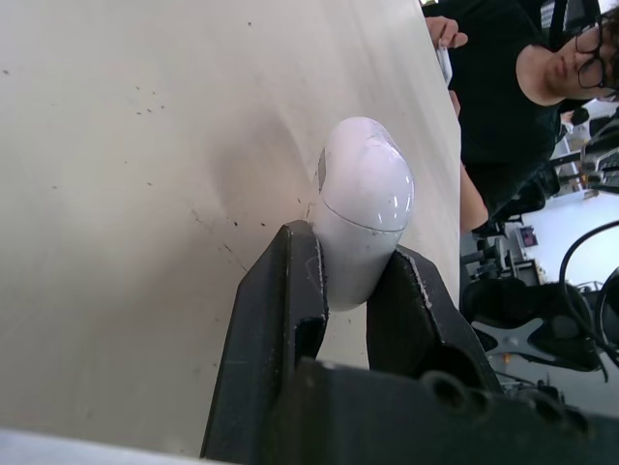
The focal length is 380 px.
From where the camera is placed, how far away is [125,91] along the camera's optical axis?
0.297ft

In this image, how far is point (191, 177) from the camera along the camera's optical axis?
98 millimetres

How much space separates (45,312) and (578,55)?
1.121 meters

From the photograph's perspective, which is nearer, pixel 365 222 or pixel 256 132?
pixel 365 222

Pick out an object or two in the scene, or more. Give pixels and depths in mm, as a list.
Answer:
- person [513, 88]: 930 mm

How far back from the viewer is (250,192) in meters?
0.115

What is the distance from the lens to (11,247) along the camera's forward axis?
6.4 cm

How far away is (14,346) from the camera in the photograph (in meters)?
0.062

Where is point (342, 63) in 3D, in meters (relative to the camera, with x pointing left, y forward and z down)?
(-0.019, 0.216, -0.096)

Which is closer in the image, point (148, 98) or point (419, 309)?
point (419, 309)

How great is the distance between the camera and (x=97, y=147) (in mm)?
81

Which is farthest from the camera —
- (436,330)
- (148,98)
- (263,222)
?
(263,222)

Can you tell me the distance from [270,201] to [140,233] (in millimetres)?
47

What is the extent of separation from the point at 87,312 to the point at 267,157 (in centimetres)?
7.4

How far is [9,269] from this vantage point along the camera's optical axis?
0.208 feet

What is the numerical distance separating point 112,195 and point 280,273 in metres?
0.041

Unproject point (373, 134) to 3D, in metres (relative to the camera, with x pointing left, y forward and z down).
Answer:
(-0.013, 0.080, -0.021)

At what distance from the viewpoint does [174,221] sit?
9.1 cm
